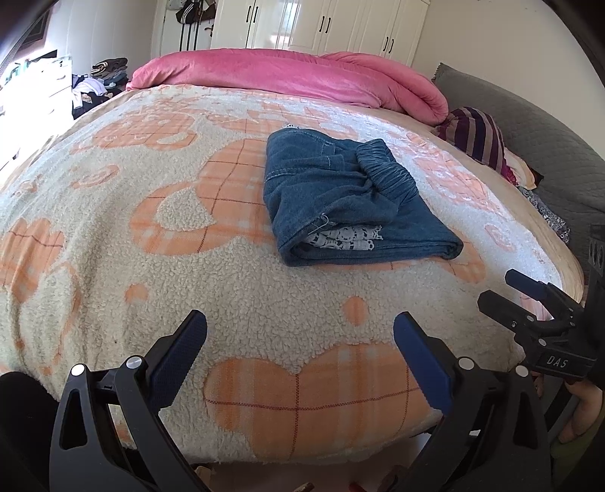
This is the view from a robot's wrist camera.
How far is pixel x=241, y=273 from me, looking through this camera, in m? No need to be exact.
about 0.15 meters
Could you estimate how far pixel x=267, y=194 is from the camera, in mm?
about 173 millimeters
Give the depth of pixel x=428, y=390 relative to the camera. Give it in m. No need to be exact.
about 0.07 meters
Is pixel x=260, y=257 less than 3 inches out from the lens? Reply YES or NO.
NO
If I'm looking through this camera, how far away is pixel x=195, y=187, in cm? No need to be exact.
about 21 centimeters
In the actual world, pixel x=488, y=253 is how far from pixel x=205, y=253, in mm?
about 328 millimeters
